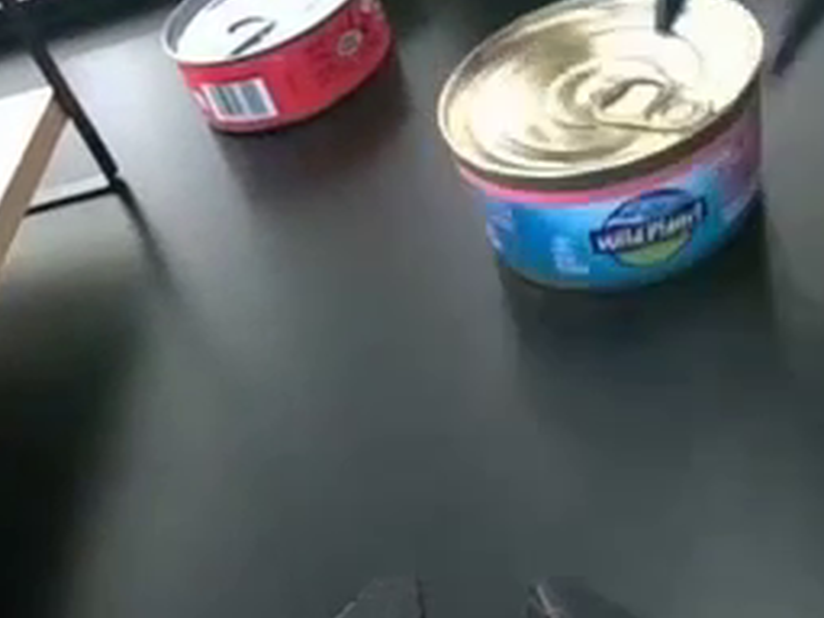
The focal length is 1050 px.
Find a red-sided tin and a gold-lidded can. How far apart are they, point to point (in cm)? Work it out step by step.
Red-sided tin: pixel (278, 33), depth ≈ 38.6 cm
Gold-lidded can: pixel (600, 114), depth ≈ 26.3 cm
Offset in the image plane ≈ 11.7 cm
Depth offset = 38.6 - 26.3 = 12.3 cm
Distance = √(offset in the image plane² + depth offset²) = √(11.7² + 12.3²) = 17.0 cm
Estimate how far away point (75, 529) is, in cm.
29.1
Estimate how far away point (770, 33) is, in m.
0.338
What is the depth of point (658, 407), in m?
0.253
